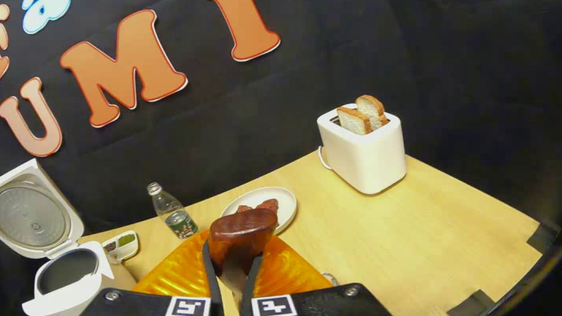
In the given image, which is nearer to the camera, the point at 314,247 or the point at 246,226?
the point at 246,226

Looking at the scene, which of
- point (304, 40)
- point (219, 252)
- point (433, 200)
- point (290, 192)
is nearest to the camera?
point (219, 252)

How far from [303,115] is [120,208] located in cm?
76.5

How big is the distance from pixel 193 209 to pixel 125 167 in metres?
0.281

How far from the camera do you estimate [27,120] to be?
563 millimetres

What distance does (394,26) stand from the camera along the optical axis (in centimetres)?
77.3

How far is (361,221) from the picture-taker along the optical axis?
48.4 centimetres

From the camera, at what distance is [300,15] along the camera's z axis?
0.687 m

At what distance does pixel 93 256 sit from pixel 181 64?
0.633 meters

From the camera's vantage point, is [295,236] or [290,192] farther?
[290,192]

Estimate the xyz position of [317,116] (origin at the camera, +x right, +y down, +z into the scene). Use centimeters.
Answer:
(12.5, -15.3, 84.6)

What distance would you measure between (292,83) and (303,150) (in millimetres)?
263

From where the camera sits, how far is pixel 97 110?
2.064ft

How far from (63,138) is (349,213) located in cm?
89.9

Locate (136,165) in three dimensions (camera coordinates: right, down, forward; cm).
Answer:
(-46.9, 4.3, 74.8)

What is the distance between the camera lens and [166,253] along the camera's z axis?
0.580 meters

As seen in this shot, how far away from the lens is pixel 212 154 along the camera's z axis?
0.801 m

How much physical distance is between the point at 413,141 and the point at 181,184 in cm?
91.2

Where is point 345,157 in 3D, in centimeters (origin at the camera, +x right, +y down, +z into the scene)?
(14.1, 0.2, 54.9)

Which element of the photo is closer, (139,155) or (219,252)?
(219,252)

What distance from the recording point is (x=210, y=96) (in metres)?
0.720

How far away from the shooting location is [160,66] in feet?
2.081

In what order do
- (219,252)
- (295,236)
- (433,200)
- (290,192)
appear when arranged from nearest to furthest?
(219,252) < (433,200) < (295,236) < (290,192)
